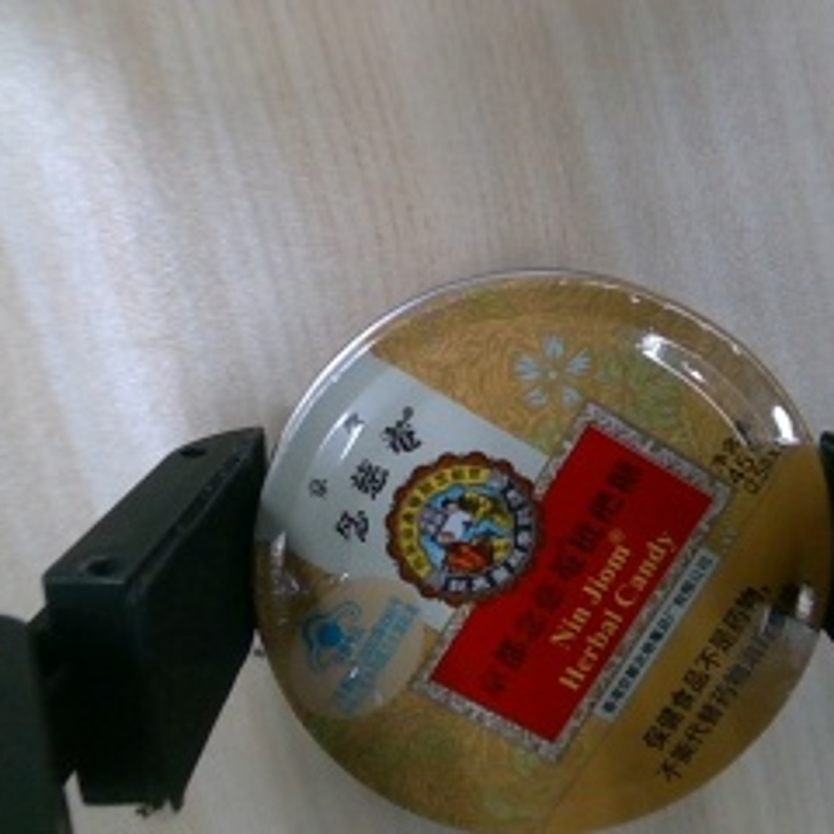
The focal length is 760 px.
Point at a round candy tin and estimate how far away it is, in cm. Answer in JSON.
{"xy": [547, 516], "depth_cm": 7.5}
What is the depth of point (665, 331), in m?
0.07
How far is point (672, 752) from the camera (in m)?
0.09
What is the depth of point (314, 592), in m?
0.08
